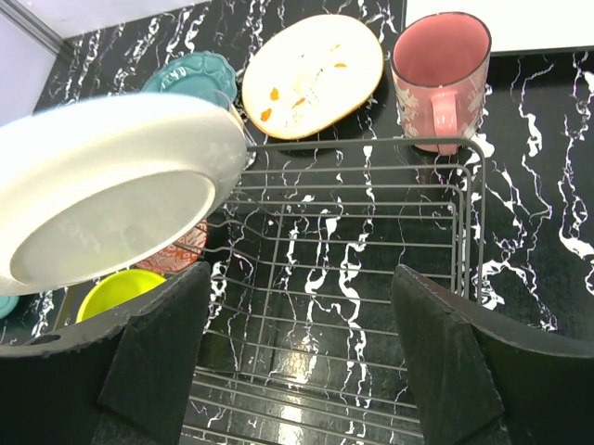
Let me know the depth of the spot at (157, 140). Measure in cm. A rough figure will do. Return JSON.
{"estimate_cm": 19}
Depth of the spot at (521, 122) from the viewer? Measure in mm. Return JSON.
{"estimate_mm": 397}
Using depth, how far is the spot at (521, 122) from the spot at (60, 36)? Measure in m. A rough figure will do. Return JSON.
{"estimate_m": 0.94}
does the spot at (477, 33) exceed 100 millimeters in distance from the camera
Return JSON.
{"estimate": true}
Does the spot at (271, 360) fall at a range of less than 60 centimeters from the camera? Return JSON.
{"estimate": true}
